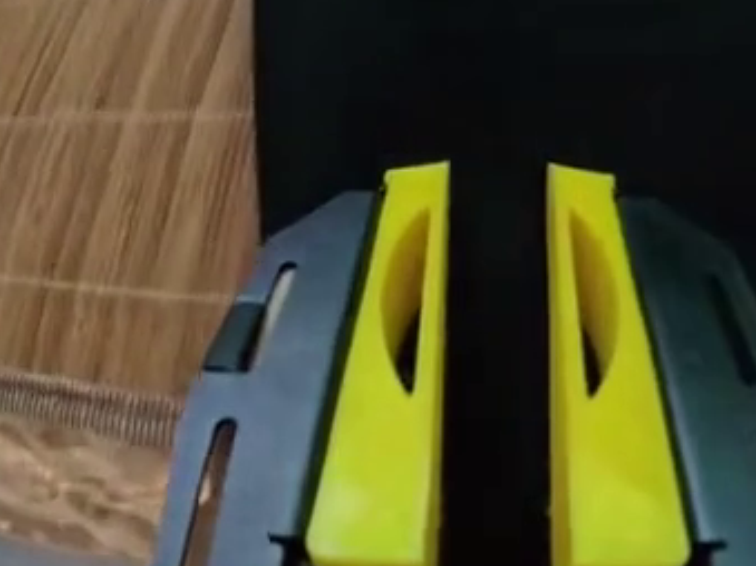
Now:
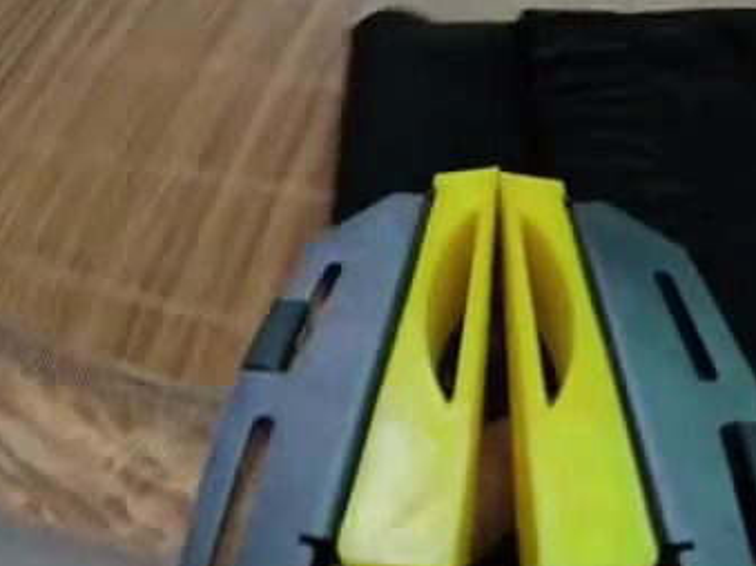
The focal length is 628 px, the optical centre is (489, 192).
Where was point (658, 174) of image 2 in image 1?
[684, 8]
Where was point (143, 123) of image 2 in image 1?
[32, 71]
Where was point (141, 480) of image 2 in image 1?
[93, 502]
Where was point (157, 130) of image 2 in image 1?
[47, 75]
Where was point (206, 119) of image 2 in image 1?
[100, 48]
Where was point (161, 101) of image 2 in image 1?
[50, 40]
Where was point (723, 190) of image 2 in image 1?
out of view
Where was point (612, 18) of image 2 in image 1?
out of view
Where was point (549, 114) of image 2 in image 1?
out of view
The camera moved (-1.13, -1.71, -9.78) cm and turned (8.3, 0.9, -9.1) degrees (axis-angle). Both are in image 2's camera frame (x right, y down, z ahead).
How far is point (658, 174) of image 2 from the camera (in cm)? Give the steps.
Match in image 1: (684, 8)
Lens distortion: too large to triangulate
Depth: about 36.9 cm
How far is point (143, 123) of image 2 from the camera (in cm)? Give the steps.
Match in image 1: (32, 71)
Lens distortion: too large to triangulate
Depth: about 40.5 cm
